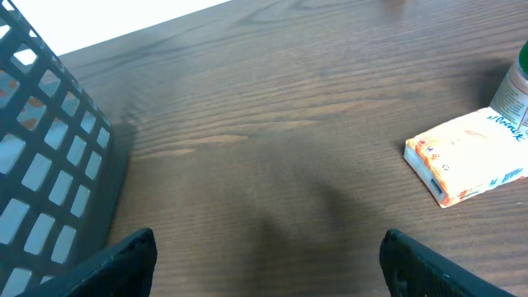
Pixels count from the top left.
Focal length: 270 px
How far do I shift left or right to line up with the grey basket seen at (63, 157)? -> left 16.0 centimetres
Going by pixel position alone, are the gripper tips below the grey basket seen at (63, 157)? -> yes
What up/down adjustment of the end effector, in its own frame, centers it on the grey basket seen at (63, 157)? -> down 2.7 centimetres
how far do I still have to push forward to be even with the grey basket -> 11.5 centimetres
